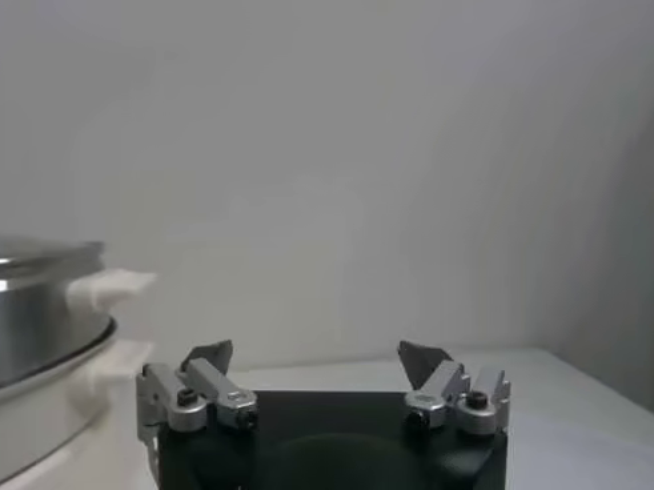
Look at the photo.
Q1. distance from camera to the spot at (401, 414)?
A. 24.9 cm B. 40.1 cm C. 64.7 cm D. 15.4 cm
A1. D. 15.4 cm

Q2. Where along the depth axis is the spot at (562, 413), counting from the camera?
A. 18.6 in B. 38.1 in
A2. A. 18.6 in

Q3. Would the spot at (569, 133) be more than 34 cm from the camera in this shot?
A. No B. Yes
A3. B. Yes

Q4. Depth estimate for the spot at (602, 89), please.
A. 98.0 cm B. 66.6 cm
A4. B. 66.6 cm

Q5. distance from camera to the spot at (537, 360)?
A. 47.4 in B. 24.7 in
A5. B. 24.7 in

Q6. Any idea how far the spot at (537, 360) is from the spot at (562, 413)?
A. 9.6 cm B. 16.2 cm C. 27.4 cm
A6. B. 16.2 cm

